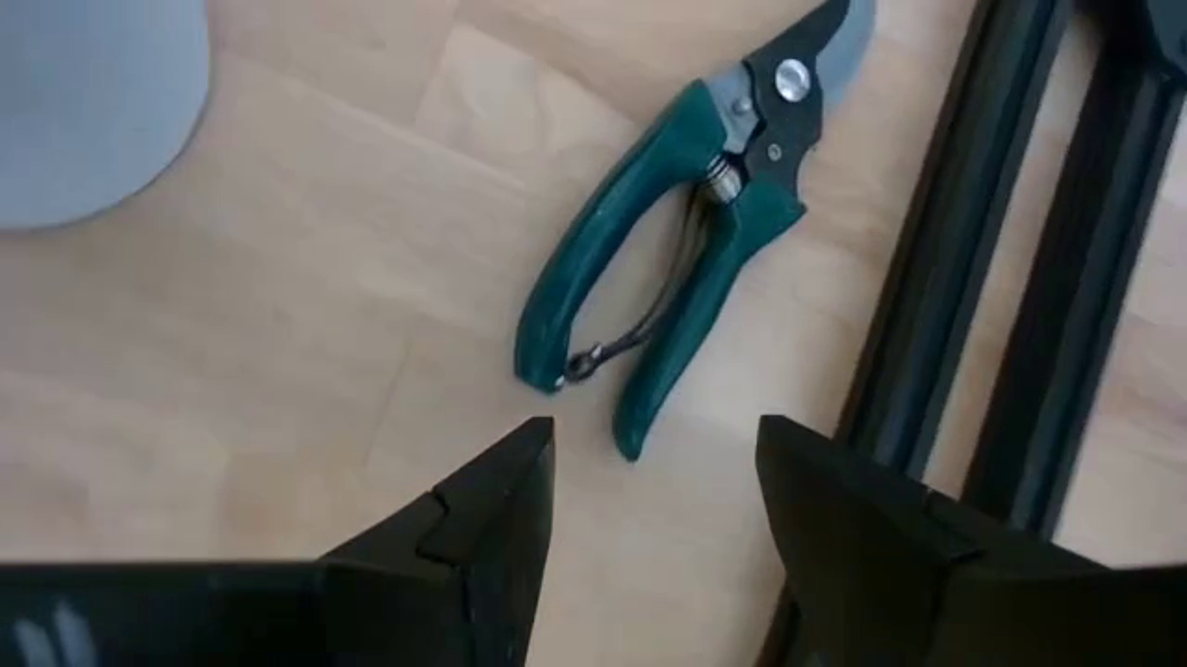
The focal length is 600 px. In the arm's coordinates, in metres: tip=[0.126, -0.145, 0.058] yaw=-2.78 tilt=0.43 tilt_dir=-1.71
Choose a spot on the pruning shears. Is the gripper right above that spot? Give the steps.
Pruning shears: pixel (696, 223)
Where the gripper would land: (581, 401)
Error right in the image ≈ 0.034 m
Error up in the image ≈ 0.053 m
Image right, in the arm's axes = (cos(yaw), sin(yaw)) = (cos(-2.78), sin(-2.78)) = (-0.935, -0.354)
Image up, in the arm's axes = (-sin(yaw), cos(yaw)) = (0.354, -0.935)
Move = error right × image right + error up × image up = 0.034 × (-0.935, -0.354) + 0.053 × (0.354, -0.935) = (-0.013, -0.062) m
New position = tip + move = (0.126, -0.145) + (-0.013, -0.062) = (0.113, -0.207) m
Length of the move = √((-0.013)² + (-0.062)²) = 0.063 m
Lined up (within 0.02 m)? 0.063 ≥ 0.02, so no
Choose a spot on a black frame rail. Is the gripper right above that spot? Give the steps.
Black frame rail: pixel (952, 269)
Where the gripper would land: (581, 401)
Error right in the image ≈ 0.118 m
Error up in the image ≈ 0.041 m
Image right, in the arm's axes = (cos(yaw), sin(yaw)) = (cos(-2.78), sin(-2.78)) = (-0.935, -0.354)
Image up, in the arm's axes = (-sin(yaw), cos(yaw)) = (0.354, -0.935)
Move = error right × image right + error up × image up = 0.118 × (-0.935, -0.354) + 0.041 × (0.354, -0.935) = (-0.096, -0.080) m
New position = tip + move = (0.126, -0.145) + (-0.096, -0.080) = (0.030, -0.225) m
Length of the move = √((-0.096)² + (-0.080)²) = 0.125 m
Lined up (within 0.02 m)? 0.125 ≥ 0.02, so no
